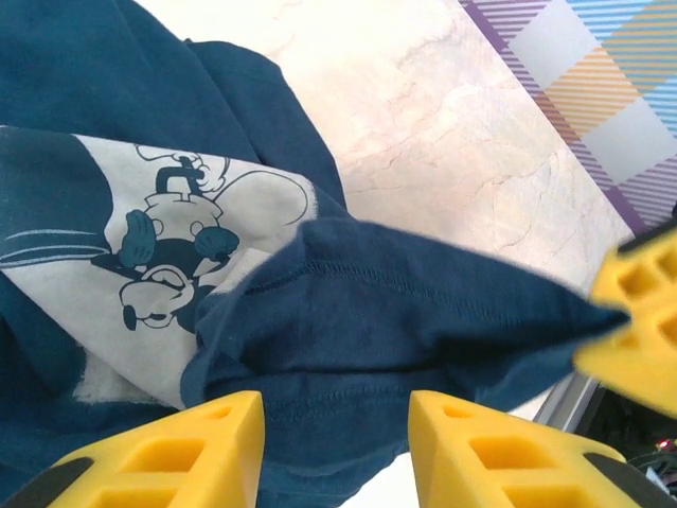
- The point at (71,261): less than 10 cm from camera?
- No
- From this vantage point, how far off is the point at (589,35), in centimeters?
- 54.9 cm.
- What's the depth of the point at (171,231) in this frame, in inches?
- Its depth is about 9.1 in.
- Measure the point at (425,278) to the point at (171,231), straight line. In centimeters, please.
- Estimated: 15.8 cm.
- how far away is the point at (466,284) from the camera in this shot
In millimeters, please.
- Depth: 133 mm.
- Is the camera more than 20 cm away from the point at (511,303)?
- No
